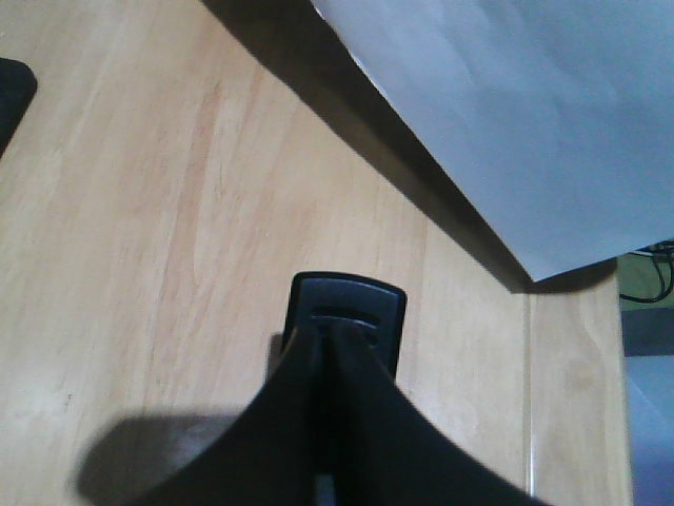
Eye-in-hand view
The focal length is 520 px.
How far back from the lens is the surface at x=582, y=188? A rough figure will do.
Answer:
Roughly 0.20 m
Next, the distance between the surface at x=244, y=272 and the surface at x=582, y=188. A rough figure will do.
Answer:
Roughly 0.14 m
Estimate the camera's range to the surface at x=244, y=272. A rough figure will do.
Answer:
Roughly 0.24 m
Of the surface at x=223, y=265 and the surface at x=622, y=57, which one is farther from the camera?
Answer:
The surface at x=223, y=265
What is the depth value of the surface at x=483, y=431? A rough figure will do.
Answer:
Roughly 0.21 m
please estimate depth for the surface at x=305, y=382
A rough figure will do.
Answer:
Roughly 0.09 m
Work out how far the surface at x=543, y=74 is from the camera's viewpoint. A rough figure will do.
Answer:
Roughly 0.18 m
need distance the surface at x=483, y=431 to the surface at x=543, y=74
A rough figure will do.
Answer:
Roughly 0.14 m
